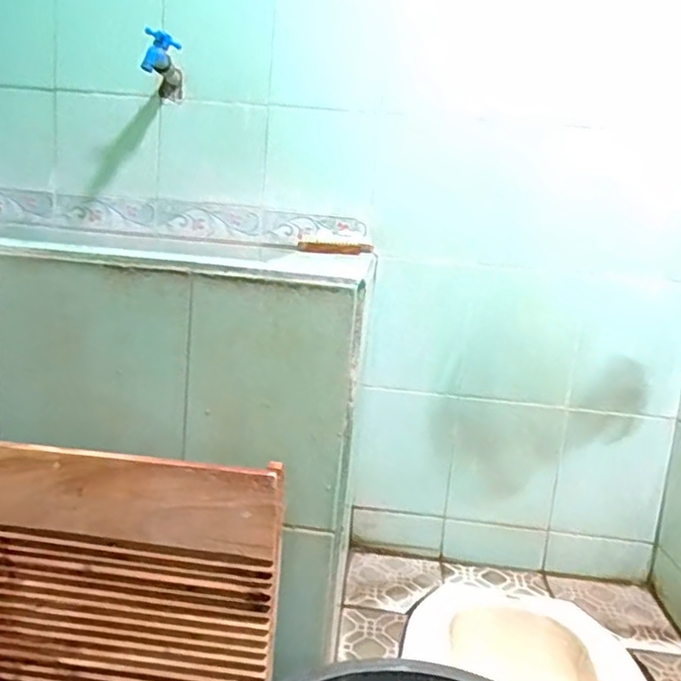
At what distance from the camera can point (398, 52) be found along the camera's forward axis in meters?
1.16

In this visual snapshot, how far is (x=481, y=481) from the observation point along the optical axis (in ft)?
4.10

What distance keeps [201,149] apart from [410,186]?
1.318ft

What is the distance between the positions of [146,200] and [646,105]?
0.96 metres

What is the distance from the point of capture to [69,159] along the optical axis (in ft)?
4.03

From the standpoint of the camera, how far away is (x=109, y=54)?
1191 millimetres

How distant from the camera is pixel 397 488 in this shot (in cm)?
125.3

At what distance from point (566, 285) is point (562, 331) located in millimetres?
87

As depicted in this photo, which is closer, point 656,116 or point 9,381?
point 9,381

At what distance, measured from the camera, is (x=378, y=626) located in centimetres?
105.3

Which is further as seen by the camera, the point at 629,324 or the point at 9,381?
the point at 629,324

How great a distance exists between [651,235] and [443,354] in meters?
0.43

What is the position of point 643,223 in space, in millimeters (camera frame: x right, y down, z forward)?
(555, -214, 1135)

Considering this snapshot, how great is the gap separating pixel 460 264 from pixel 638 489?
56.3 centimetres

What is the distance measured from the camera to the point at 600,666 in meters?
1.00

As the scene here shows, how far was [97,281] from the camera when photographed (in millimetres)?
611

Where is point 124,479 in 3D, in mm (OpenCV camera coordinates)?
(-201, 130, 579)

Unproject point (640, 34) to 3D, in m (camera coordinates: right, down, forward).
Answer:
(0.561, -0.574, 1.162)

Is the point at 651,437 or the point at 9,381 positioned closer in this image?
the point at 9,381

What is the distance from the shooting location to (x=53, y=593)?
1.985 ft

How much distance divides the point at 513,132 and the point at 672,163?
29.1 centimetres
